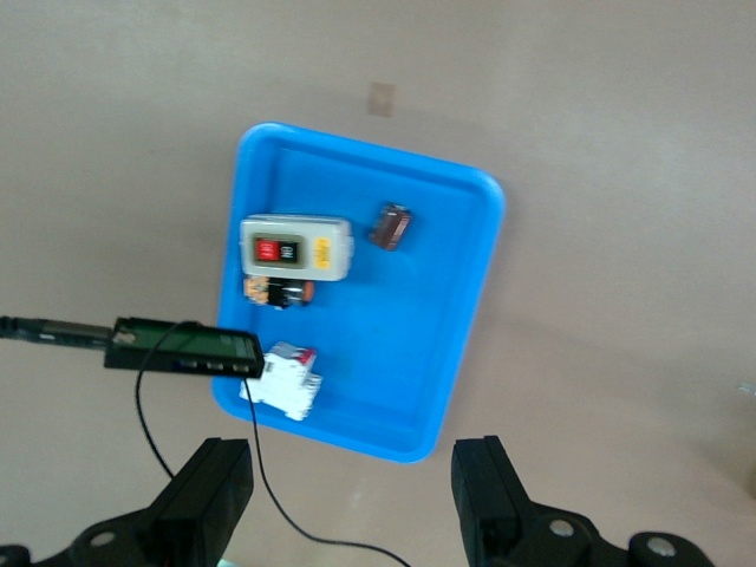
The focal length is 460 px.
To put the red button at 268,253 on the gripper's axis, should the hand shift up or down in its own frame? Up.
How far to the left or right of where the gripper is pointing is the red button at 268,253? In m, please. 0.10 m to the left.
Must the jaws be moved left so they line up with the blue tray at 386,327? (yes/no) No.
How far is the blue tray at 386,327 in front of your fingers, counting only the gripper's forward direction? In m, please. 0.34 m.
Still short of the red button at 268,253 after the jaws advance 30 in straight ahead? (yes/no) No.
